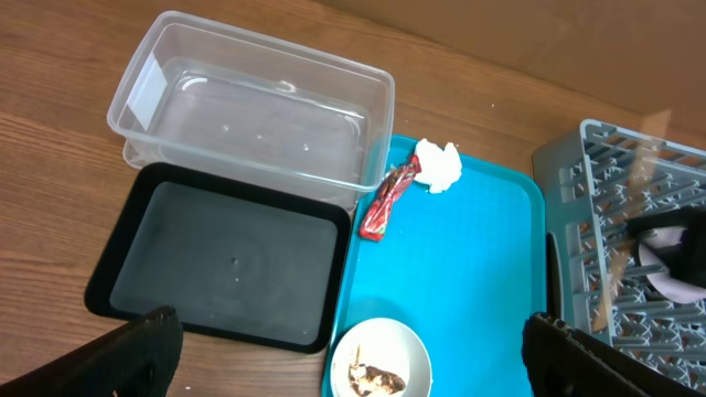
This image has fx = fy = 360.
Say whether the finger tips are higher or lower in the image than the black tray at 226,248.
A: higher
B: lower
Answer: B: lower
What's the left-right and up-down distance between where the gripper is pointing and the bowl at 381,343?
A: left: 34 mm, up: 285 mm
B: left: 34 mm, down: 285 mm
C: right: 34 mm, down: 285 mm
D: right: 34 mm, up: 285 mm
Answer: C: right: 34 mm, down: 285 mm
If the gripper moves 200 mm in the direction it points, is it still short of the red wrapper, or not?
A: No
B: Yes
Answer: B: Yes
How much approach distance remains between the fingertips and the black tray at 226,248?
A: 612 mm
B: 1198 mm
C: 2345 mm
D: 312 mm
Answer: D: 312 mm
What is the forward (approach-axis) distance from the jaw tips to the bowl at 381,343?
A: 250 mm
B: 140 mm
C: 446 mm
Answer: A: 250 mm
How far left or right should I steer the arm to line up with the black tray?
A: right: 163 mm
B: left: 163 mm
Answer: B: left: 163 mm
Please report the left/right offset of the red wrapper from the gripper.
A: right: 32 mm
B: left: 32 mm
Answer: A: right: 32 mm
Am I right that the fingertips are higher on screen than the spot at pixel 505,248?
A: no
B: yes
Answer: A: no
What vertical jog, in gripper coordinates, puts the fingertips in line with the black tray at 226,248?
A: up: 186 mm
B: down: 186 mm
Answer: B: down: 186 mm
